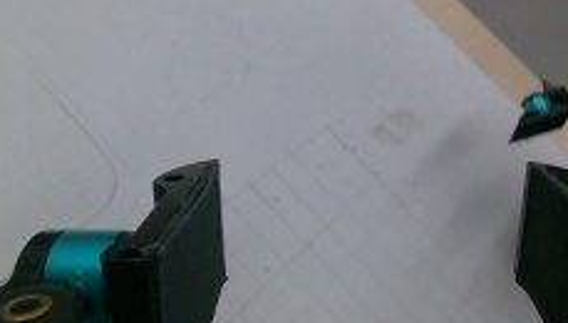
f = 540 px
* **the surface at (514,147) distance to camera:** 45 centimetres.
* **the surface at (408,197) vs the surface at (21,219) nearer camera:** The surface at (21,219).
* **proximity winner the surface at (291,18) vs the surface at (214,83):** The surface at (214,83).
